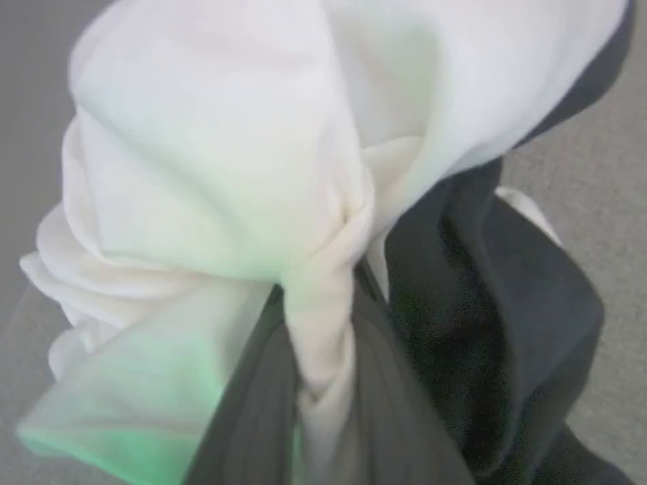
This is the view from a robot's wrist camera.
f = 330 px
viewer distance to the spot at (588, 138) ... 13.5 cm
viewer distance to the spot at (26, 395) ... 15.0 cm
viewer distance to the spot at (618, 438) ... 11.5 cm
viewer distance to the spot at (636, 423) ... 11.6 cm
viewer distance to the spot at (627, 152) ... 13.3 cm
viewer distance to the spot at (622, 129) ... 13.5 cm
range to the spot at (641, 129) ... 13.4 cm
Euclidean distance the spot at (588, 138) to the spot at (641, 129) ... 2.4 cm
